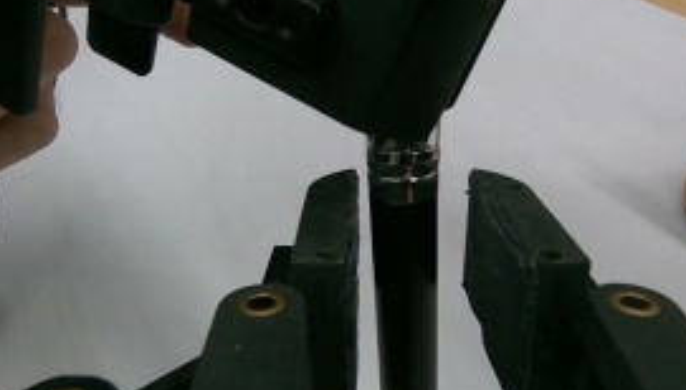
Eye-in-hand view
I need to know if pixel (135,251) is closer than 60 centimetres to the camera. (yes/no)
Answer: yes
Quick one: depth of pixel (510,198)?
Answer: 9.1 centimetres or so.
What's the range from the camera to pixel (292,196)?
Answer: The depth is 28.0 centimetres.
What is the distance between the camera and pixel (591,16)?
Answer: Looks like 42.2 centimetres.
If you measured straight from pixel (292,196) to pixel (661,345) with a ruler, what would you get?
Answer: Around 22.9 centimetres.
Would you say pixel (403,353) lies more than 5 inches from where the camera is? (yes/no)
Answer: no
